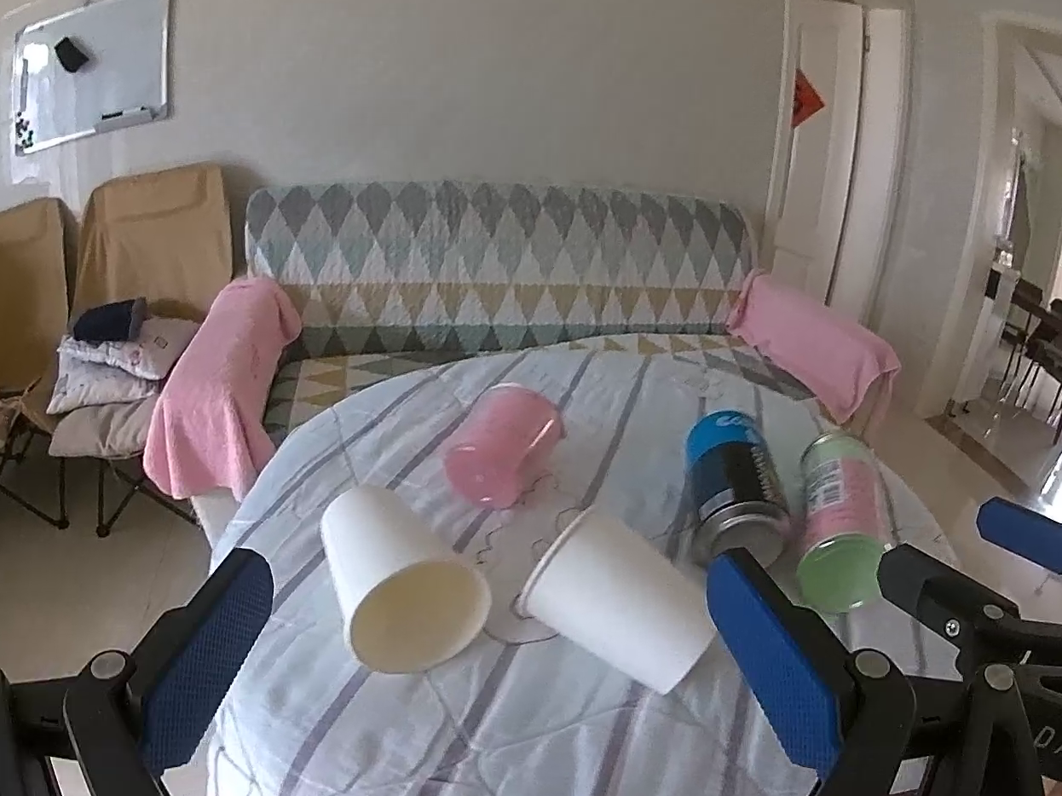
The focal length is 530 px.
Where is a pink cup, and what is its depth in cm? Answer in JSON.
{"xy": [502, 441], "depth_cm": 33.5}
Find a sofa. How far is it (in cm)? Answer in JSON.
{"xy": [498, 265], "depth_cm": 139.5}
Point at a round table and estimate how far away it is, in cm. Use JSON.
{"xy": [498, 777], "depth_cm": 18.6}
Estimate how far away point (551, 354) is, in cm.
56.1
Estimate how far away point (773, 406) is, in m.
0.49
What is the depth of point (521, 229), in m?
1.40
